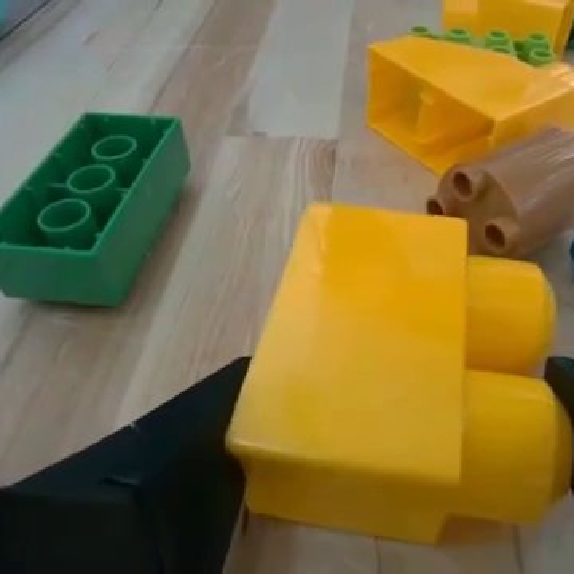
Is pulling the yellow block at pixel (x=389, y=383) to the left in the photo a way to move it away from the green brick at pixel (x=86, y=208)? No.
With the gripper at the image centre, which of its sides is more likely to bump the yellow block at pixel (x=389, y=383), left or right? Right.
